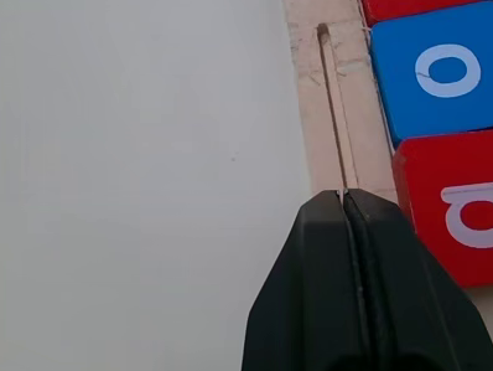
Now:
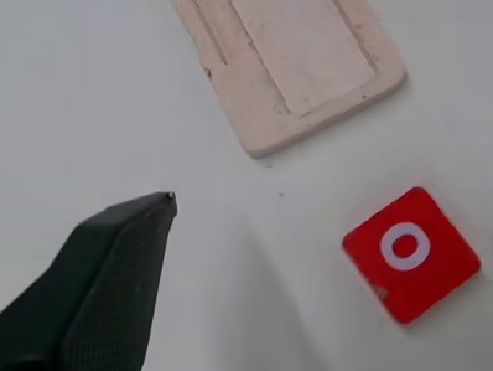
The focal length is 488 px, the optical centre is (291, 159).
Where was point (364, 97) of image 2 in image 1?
out of view
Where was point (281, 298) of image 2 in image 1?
out of view
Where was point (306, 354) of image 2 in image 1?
out of view
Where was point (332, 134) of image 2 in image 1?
out of view
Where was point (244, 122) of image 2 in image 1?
out of view
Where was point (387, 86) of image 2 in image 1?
out of view
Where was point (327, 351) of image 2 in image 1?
out of view
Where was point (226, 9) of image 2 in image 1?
hidden
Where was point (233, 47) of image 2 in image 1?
out of view
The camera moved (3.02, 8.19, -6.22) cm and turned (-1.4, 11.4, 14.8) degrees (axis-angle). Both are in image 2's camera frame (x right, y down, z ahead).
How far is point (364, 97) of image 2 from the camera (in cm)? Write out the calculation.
Match in image 1: out of view, so can't triangulate
Estimated depth ≈ 16.8 cm
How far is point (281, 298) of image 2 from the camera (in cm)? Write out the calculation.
Match in image 1: out of view, so can't triangulate
Estimated depth ≈ 15.5 cm
